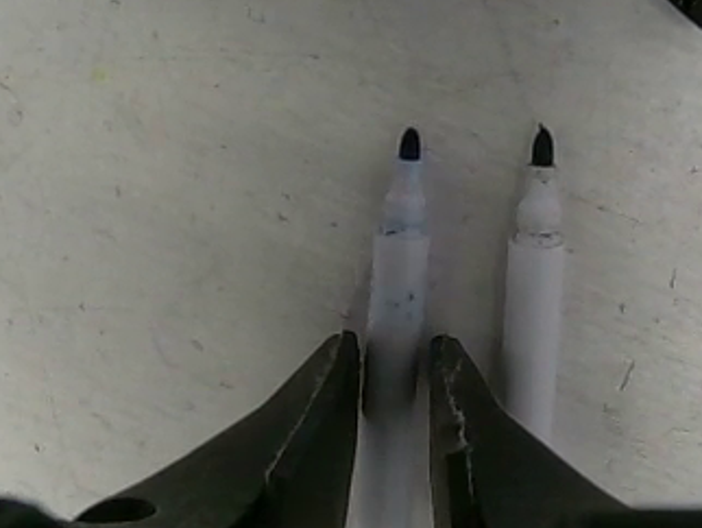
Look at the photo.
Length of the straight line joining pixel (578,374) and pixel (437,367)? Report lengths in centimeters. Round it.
I'd say 3 cm.
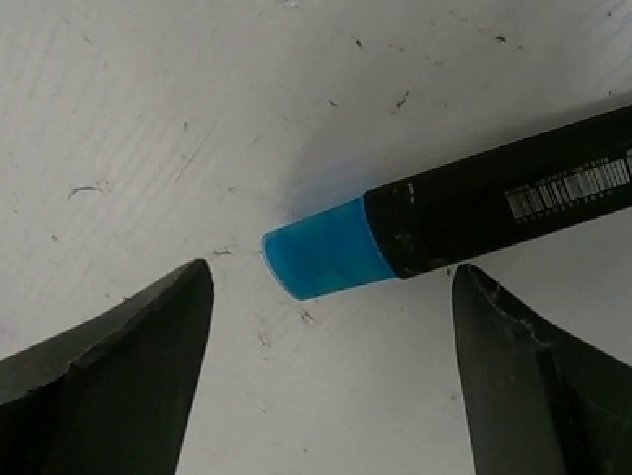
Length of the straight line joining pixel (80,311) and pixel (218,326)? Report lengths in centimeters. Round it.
I'd say 6 cm.
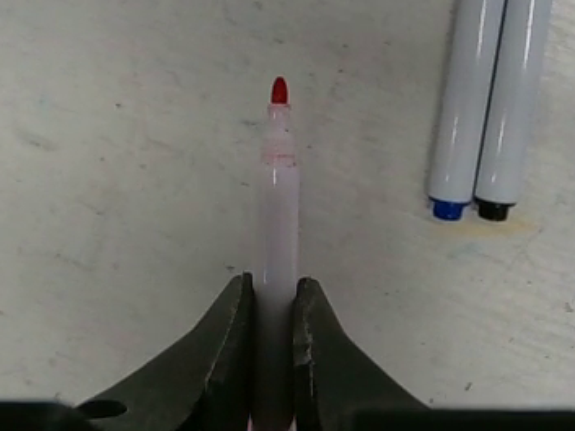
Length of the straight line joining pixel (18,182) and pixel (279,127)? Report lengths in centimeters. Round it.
I'd say 8 cm.
